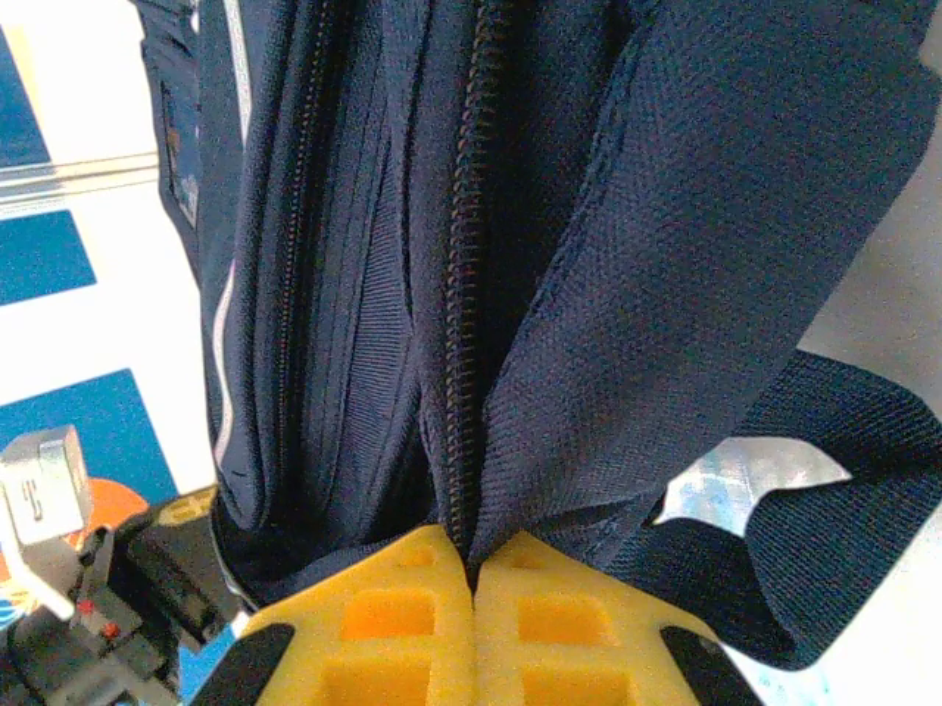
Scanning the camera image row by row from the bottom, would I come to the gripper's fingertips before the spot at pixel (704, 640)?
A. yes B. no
B.
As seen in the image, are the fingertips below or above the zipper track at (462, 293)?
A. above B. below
B.
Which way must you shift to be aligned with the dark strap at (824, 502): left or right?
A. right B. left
A.
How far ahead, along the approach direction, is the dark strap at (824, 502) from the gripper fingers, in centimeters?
1.4 centimeters.
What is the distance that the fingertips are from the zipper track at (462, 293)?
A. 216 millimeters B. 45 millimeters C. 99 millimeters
B.
